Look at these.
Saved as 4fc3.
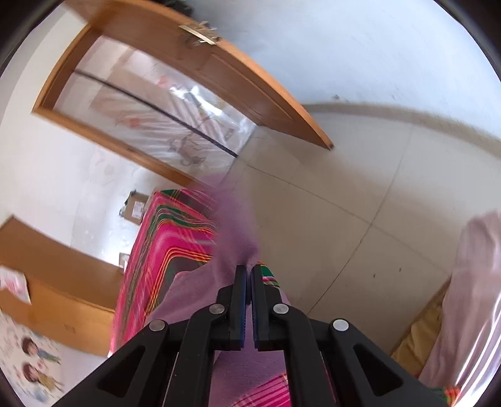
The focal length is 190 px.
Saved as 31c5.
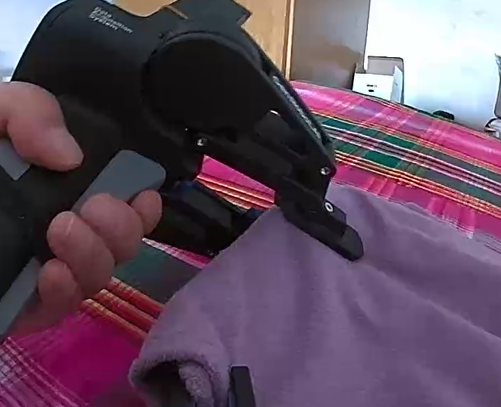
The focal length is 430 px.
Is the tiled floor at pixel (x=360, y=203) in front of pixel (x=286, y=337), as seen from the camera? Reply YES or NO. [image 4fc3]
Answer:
NO
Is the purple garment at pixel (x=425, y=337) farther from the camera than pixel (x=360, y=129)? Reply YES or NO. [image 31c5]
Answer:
NO
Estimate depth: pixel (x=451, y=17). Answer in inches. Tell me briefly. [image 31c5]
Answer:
The distance between the lens and pixel (x=451, y=17) is 51.9 inches.
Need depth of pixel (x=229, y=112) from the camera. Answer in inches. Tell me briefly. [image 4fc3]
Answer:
The range from the camera to pixel (x=229, y=112) is 68.1 inches.
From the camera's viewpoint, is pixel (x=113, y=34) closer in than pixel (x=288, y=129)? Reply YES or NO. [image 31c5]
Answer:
YES
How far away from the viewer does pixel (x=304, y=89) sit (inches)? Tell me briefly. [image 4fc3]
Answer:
The distance from the camera to pixel (x=304, y=89) is 43.7 inches.
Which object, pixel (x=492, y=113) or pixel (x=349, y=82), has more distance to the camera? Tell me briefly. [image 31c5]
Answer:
Out of pixel (x=492, y=113) and pixel (x=349, y=82), the one further from the camera is pixel (x=349, y=82).
